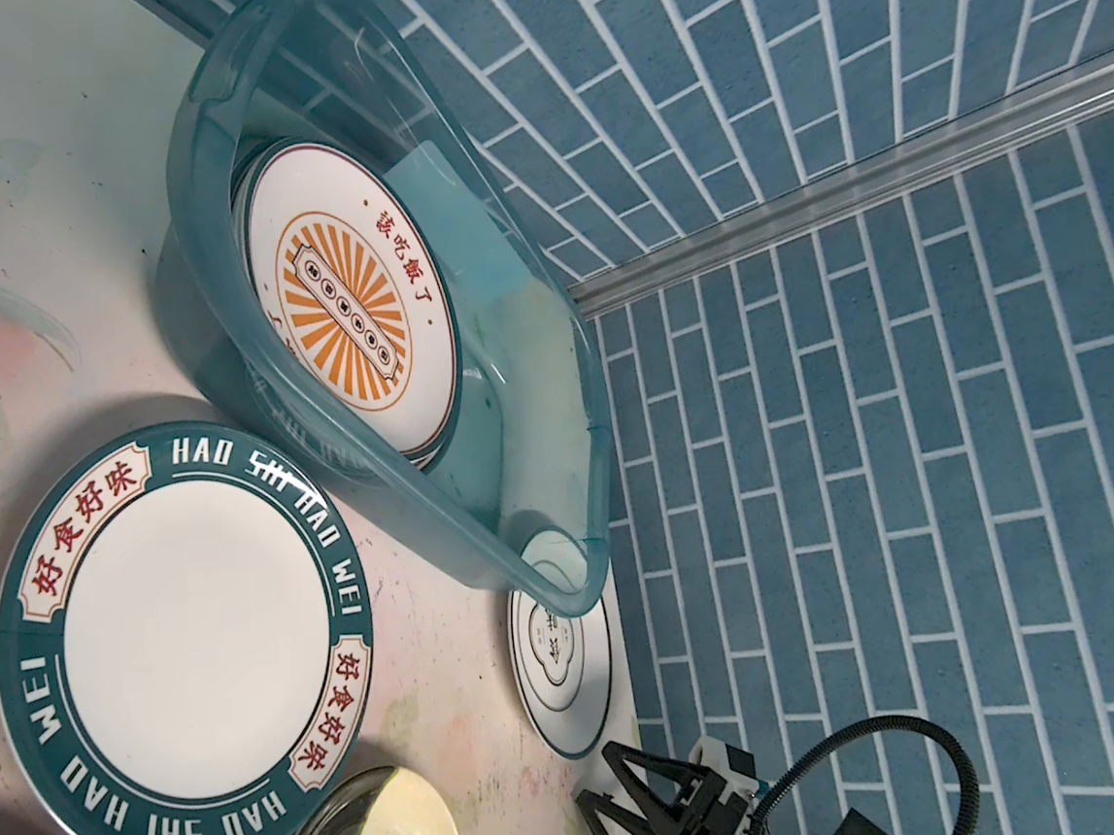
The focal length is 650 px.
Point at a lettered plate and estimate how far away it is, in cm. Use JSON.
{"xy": [184, 638], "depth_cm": 29.3}
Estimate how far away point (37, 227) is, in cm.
27.6
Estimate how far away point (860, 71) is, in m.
0.515
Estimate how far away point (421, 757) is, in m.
0.410
